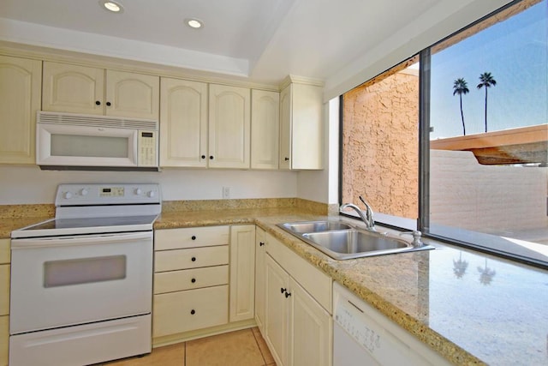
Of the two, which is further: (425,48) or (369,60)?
(369,60)

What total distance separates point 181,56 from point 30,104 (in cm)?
111

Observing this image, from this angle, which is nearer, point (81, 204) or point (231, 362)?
point (231, 362)

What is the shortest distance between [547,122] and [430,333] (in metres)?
1.01

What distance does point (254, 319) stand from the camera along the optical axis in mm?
2076

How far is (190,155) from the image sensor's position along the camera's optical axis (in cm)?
217

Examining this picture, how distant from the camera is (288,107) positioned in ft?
7.43

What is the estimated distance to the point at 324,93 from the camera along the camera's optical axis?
2.29 m

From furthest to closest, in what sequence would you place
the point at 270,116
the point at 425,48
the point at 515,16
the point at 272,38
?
the point at 270,116, the point at 272,38, the point at 425,48, the point at 515,16

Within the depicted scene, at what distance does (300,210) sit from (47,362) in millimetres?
2112

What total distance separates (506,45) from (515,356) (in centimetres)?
127

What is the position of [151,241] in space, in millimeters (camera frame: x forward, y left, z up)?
(1774, 855, -408)

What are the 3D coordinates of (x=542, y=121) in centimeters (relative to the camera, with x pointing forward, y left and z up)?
(101, -107, 25)

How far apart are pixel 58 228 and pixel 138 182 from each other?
0.76m

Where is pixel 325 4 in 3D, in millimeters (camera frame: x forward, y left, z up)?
(1299, -266, 913)

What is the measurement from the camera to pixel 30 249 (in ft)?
5.00

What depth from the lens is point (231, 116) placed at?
7.50ft

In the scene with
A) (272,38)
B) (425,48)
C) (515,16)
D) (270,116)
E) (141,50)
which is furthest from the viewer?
(270,116)

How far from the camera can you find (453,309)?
68 cm

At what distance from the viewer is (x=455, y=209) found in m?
1.40

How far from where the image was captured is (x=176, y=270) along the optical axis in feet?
6.07

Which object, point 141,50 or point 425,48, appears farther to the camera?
point 141,50

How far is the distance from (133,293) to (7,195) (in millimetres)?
1339
